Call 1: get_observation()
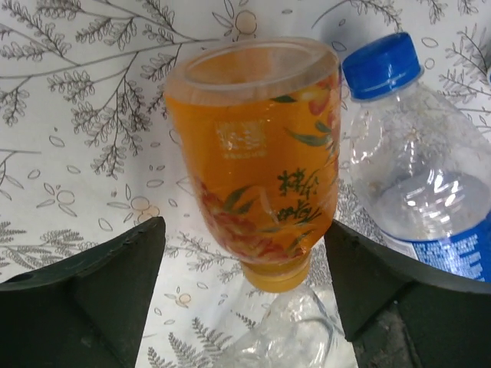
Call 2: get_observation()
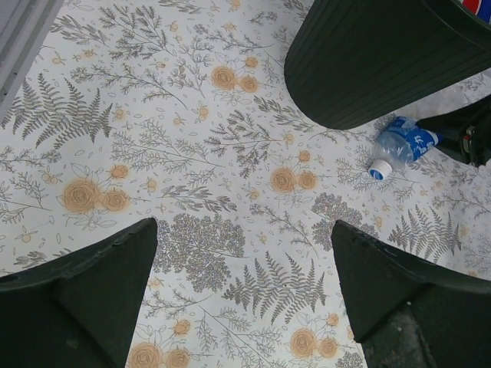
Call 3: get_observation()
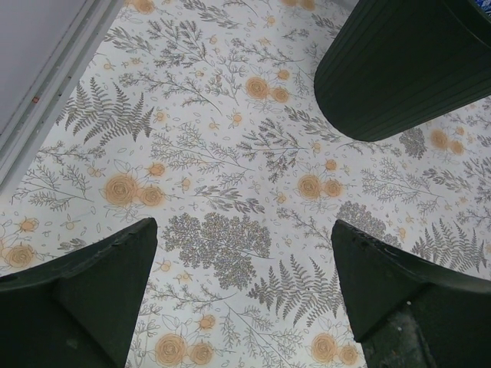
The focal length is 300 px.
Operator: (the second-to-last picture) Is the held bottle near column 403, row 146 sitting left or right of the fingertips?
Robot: right
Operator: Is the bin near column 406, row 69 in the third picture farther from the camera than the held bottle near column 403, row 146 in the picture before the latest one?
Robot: no
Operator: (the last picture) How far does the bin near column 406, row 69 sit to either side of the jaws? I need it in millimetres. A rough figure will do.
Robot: 179mm to the right
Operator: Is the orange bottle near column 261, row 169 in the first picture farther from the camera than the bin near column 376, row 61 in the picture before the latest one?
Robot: no
